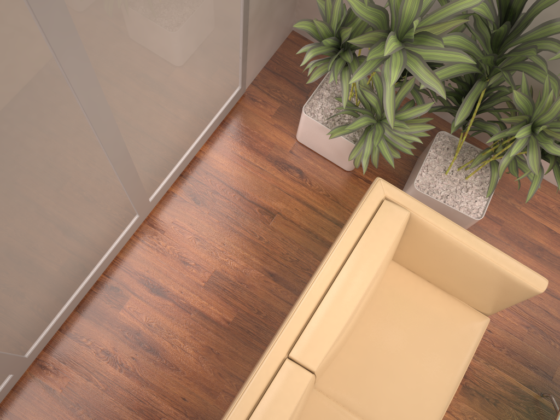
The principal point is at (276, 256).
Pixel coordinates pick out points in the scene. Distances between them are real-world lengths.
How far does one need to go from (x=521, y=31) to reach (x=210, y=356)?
82.7 inches

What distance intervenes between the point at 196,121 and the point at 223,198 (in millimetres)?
476

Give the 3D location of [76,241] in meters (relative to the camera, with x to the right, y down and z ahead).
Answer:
(-0.91, -0.07, 2.21)

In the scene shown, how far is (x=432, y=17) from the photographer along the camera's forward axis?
67.2 inches

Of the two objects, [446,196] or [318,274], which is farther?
[446,196]

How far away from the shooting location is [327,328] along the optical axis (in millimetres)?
1885

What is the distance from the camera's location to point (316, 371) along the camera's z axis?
1.85m

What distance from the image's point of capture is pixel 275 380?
1828 millimetres

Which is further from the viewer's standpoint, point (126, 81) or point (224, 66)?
point (224, 66)

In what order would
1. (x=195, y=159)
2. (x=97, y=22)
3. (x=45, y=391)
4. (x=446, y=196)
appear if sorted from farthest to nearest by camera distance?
(x=195, y=159), (x=446, y=196), (x=45, y=391), (x=97, y=22)

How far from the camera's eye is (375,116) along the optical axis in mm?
2612

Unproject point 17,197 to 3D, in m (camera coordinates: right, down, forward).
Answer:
(-0.88, -0.20, 1.64)

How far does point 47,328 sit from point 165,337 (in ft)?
1.94

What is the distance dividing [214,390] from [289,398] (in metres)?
0.89

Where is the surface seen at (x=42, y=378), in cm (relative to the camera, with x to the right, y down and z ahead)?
(-122, 64, 252)

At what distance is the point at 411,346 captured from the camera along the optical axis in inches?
90.8

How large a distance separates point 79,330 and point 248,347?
0.92 meters

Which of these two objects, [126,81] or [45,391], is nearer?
[126,81]

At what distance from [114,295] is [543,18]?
101 inches

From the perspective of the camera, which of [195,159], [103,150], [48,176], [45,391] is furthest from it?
[195,159]

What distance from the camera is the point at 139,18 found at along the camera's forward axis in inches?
66.3

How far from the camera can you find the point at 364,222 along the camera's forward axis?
2.06 m

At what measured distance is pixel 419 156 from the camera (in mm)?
3083
